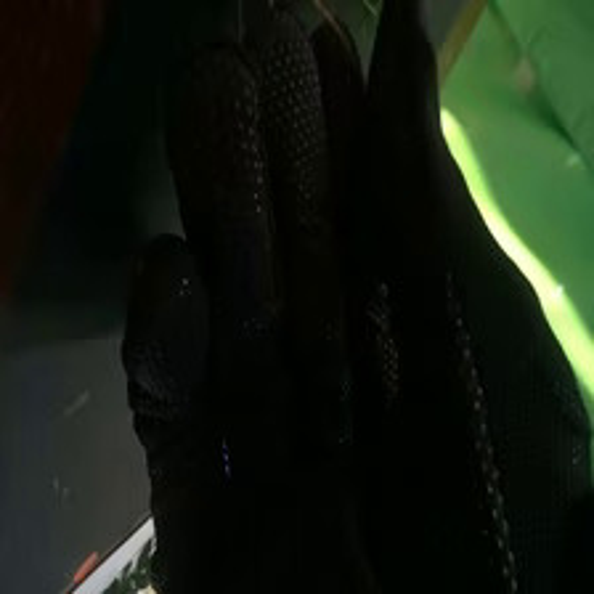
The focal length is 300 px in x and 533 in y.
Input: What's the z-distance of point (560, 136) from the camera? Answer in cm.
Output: 99.9
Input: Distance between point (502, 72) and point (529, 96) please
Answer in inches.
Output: 3.8
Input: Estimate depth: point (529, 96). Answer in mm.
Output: 1020
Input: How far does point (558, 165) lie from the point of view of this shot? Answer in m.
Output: 0.999
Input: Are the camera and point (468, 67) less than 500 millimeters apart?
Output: No.
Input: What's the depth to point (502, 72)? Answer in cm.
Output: 103.7
